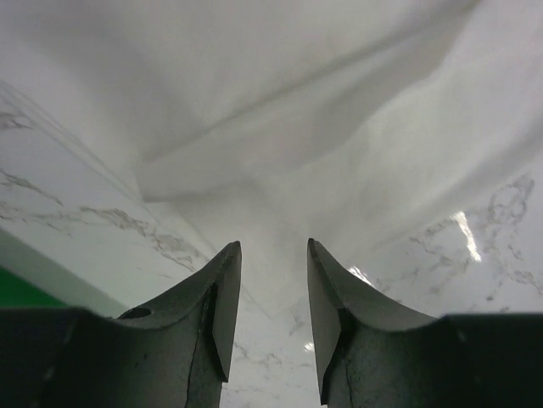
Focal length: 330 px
<question>Which of the point at <127, 391> and the white cloth seen at <339, 127> is at the front, depth-wise?
[1] the white cloth seen at <339, 127>
[2] the point at <127, 391></question>
<answer>[2]</answer>
<question>What's the distance to the green crate seen at <21, 293> from the camera position?
[1] 112 mm
[2] 187 mm
[3] 311 mm
[4] 67 mm</question>
<answer>[2]</answer>
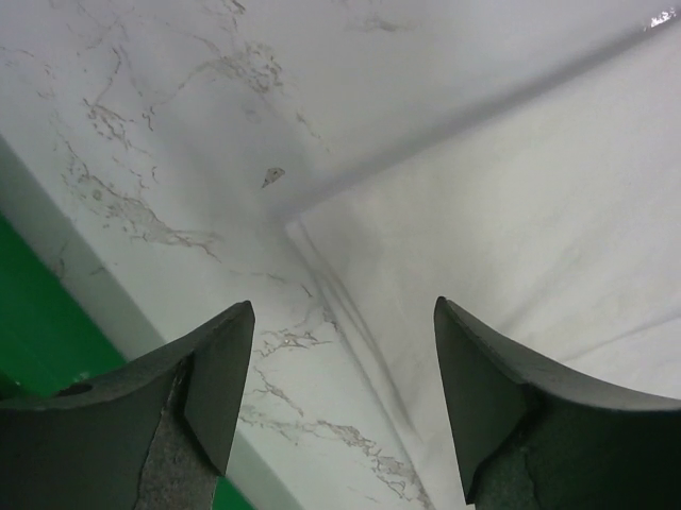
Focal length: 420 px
<question>What's the distance to the cream-white t-shirt seen at <531, 213> from the camera position?
[1] 117 mm
[2] 188 mm
[3] 303 mm
[4] 487 mm</question>
<answer>[2]</answer>
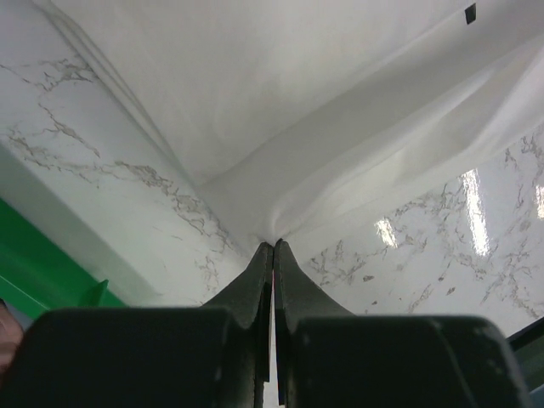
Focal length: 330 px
<question>What's the distance to the cloth seen at <281, 102> from the camera position?
[1] 204 mm
[2] 130 mm</question>
<answer>[1]</answer>
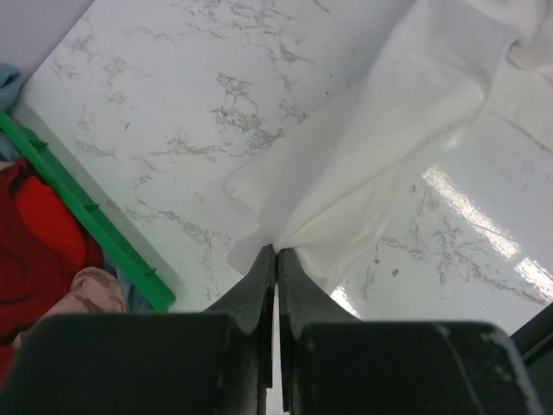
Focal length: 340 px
<question>What's the distance to the crate seen at <95, 223> from the camera position?
[1] 108 mm
[2] 213 mm
[3] 422 mm</question>
<answer>[3]</answer>
